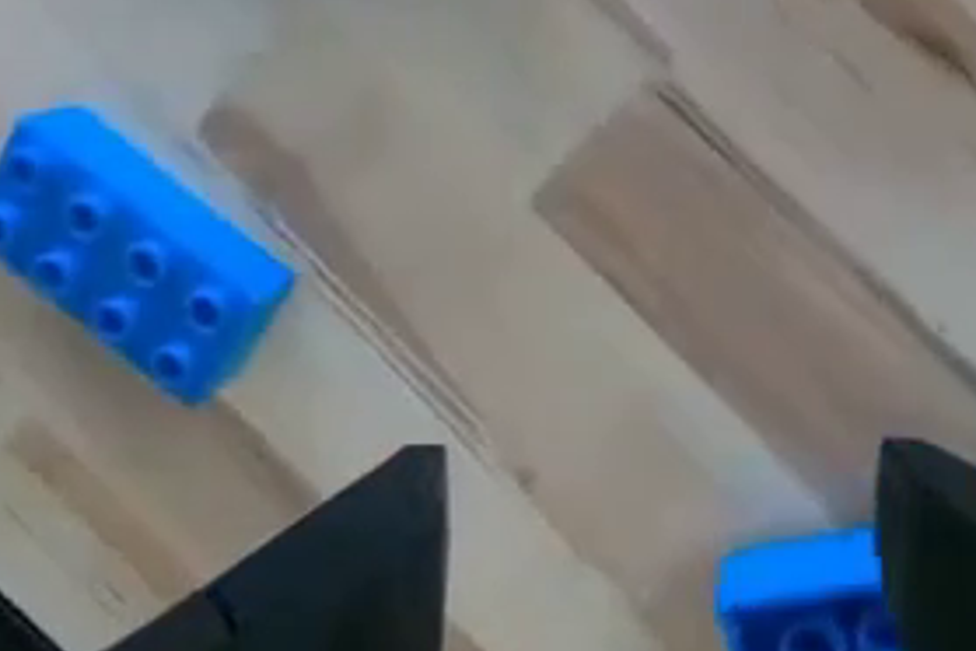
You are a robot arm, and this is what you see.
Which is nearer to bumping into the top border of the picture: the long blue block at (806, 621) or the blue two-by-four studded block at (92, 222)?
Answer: The blue two-by-four studded block
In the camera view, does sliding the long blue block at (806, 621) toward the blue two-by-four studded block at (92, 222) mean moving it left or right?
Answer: Left
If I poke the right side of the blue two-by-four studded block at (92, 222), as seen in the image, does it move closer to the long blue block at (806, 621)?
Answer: No
